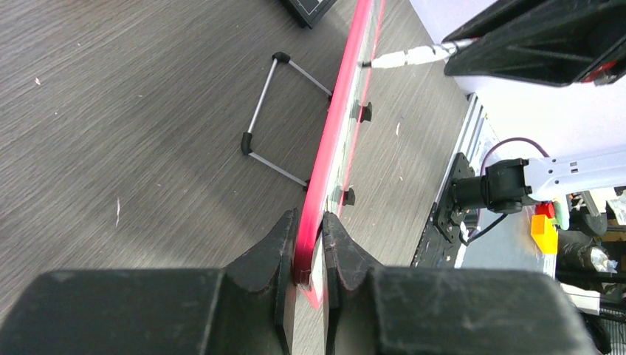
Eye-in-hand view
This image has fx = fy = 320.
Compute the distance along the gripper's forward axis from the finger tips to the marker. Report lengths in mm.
106 mm
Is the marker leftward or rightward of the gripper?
Right
